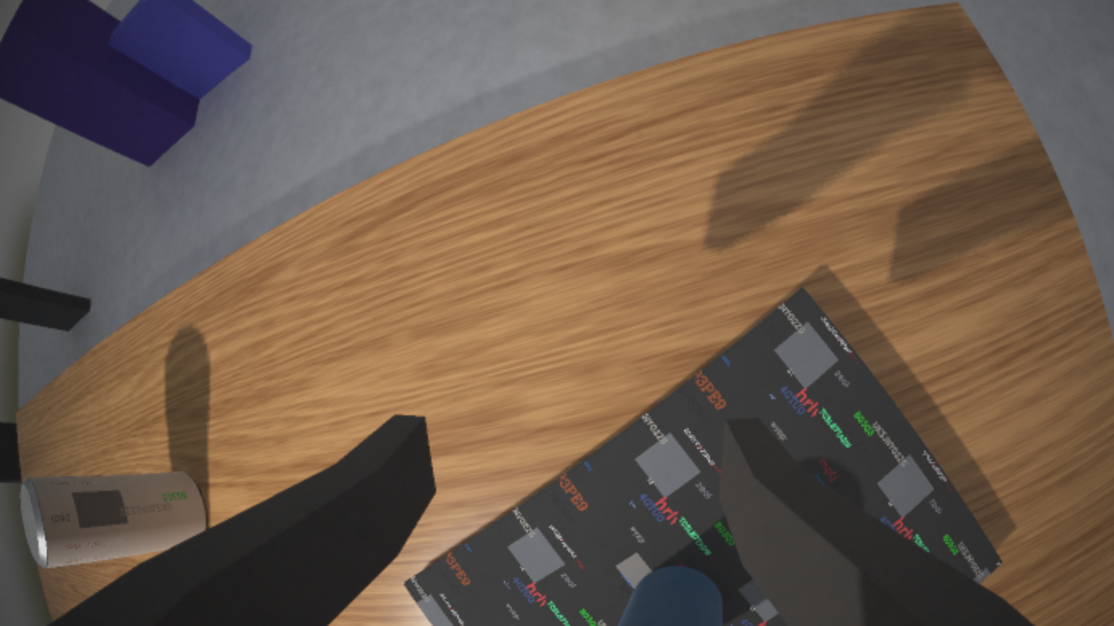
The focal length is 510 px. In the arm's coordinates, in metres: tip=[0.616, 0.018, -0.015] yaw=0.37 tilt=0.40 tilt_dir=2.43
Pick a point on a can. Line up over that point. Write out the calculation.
Can: pixel (110, 515)
Going straight down, the gripper lands at: (629, 433)
Error right in the image ~ -0.293 m
Error up in the image ~ -0.075 m
Image right, in the arm's axes = (cos(yaw), sin(yaw)) = (cos(0.37), sin(0.37)) = (0.932, 0.362)
Image up, in the arm's axes = (-sin(yaw), cos(yaw)) = (-0.362, 0.932)
Move = error right * image right + error up * image up = -0.293 * (0.932, 0.362) + (-0.075) * (-0.362, 0.932) = (-0.246, -0.176) m
Goal = tip + move = (0.616, 0.018) + (-0.246, -0.176) = (0.370, -0.158) m
Length of the move = sqrt((-0.246)**2 + (-0.176)**2) = 0.302 m
Lined up already (within 0.02 m)? 0.302 >= 0.02, so no
